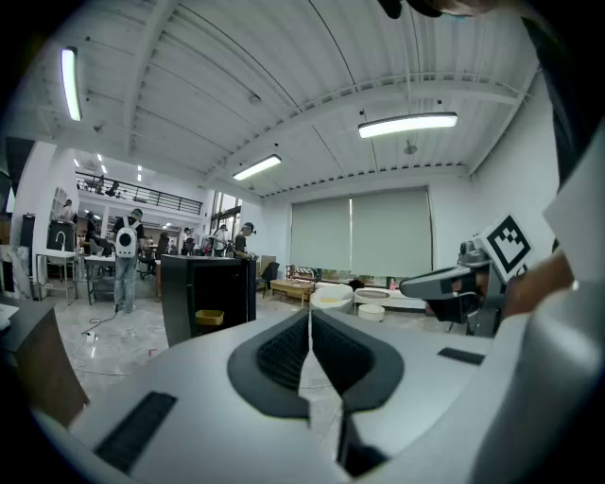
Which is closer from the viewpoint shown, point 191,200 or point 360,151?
point 360,151

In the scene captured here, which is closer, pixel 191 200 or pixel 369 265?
pixel 369 265

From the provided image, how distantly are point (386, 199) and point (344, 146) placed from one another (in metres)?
1.608

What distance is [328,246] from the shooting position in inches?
140.64

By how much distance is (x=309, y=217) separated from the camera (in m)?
3.913

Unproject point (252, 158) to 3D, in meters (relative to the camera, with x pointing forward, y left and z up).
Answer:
(2.519, 1.033, 1.665)

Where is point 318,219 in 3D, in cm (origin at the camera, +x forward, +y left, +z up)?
(378.1, -35.7, 59.0)

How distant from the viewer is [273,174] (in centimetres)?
318.7

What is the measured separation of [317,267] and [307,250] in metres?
0.506

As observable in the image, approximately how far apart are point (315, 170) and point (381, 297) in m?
2.895

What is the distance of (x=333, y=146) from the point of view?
2.178m

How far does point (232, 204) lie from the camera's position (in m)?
6.044

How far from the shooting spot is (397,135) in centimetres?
168.2

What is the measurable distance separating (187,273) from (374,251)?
10.726ft

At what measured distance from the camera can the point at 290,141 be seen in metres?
2.077

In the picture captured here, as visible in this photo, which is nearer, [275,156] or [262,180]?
[275,156]

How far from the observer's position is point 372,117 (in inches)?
56.81

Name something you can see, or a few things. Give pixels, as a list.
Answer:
- container [209,318]
- fridge [209,291]
